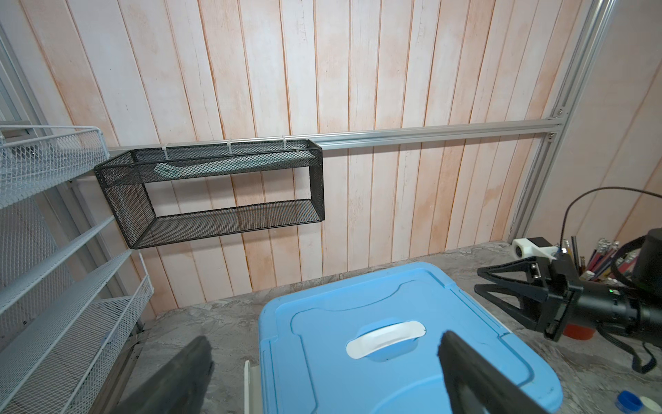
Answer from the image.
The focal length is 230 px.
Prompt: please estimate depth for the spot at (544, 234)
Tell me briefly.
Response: Approximately 75.5 centimeters.

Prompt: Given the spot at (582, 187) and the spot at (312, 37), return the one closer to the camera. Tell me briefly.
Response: the spot at (312, 37)

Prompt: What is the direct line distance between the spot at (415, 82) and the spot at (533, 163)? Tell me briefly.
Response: Roughly 50.7 centimeters in a straight line.

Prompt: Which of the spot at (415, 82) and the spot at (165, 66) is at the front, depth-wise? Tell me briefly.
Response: The nearer one is the spot at (165, 66).

